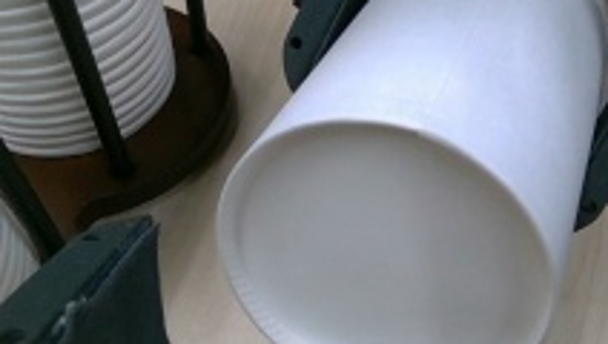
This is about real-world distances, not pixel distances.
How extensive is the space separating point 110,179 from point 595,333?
0.17 metres

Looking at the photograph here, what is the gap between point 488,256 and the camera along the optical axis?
3.52 inches

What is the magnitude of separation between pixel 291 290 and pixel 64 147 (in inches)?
5.36

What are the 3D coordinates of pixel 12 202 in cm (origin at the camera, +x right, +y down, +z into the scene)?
(-7.5, 0.8, 16.3)

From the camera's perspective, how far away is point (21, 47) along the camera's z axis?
181 mm

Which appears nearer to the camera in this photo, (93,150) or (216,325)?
(216,325)

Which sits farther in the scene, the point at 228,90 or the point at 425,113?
the point at 228,90

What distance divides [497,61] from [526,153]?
0.02 metres

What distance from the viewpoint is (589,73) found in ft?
0.39

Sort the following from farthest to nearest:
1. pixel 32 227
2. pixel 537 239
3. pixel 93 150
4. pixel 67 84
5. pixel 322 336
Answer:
pixel 93 150 → pixel 67 84 → pixel 32 227 → pixel 322 336 → pixel 537 239

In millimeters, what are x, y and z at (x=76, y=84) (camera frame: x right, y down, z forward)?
(-70, -27, 196)

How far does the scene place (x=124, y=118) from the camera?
0.708ft

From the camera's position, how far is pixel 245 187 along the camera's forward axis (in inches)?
3.85

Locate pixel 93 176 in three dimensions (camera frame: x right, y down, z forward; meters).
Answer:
(-0.070, 0.002, 0.212)

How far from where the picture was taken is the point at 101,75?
0.655 ft

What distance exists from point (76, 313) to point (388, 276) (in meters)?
0.05

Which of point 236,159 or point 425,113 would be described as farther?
point 236,159

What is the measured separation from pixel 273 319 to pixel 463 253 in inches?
1.48

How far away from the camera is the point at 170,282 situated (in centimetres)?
20.0

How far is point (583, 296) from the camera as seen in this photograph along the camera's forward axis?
195 mm

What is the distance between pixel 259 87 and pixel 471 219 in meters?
0.18

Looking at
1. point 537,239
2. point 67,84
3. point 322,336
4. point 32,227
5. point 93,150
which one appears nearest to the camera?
point 537,239

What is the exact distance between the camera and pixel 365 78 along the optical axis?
0.09 m
